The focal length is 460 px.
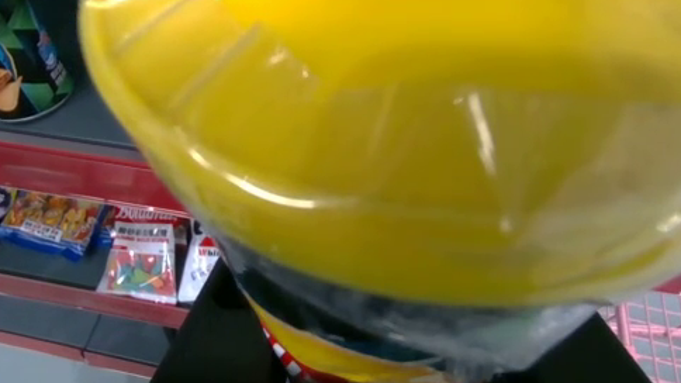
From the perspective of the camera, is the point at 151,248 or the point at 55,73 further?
the point at 151,248

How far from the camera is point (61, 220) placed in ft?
2.460

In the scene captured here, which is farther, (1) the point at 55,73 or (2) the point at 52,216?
(2) the point at 52,216

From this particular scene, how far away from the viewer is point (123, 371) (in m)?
1.068

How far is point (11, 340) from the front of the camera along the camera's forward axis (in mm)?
1114

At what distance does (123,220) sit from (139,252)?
6.3cm

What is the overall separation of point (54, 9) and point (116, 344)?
3.004 feet

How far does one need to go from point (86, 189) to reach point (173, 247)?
15.27 inches

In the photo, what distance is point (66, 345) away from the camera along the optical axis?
108.8 centimetres

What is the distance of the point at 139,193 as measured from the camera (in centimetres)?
33.9

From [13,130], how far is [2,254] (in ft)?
1.756

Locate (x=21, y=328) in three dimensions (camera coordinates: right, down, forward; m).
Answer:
(-0.760, 0.328, 1.109)

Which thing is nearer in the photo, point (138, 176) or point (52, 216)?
point (138, 176)

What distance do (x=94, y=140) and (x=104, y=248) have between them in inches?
18.76

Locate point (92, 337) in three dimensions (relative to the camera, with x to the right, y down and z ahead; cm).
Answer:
(-58.2, 34.2, 109.0)

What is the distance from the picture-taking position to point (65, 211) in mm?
756

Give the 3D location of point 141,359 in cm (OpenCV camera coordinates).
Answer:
(-45.4, 38.4, 106.1)

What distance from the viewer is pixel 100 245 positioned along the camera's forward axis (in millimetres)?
750

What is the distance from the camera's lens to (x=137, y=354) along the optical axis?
1.068 m

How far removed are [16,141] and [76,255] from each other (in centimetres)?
45.6

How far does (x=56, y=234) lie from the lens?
2.429 feet
